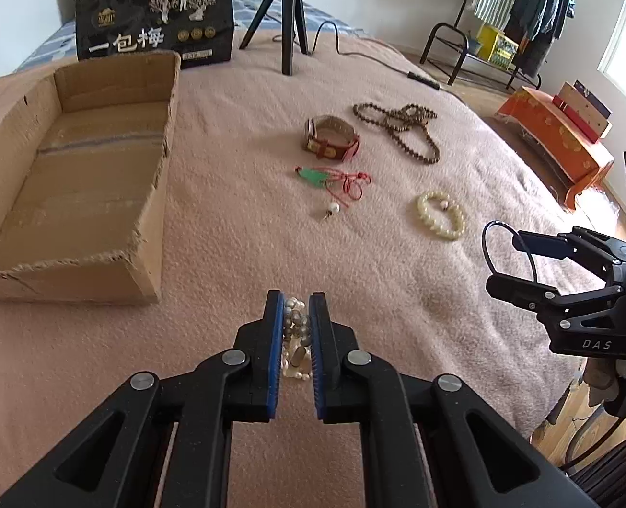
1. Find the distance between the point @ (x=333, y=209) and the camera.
It's 9 in away.
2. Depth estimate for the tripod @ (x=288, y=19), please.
Maybe 13 in.
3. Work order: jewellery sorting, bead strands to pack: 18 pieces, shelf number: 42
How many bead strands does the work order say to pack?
18 pieces
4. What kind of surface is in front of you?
It is a soft, fuzzy pinkish-beige blanket or cover.
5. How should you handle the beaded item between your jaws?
Grip it gently and move it slowly so the beads don't get crushed or slip out.
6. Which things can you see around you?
I can see an open cardboard box, a black bag, a watch-like strap, beaded jewellery, a green pendant on a red cord, tripod legs, a clothes rack and another black gripper.
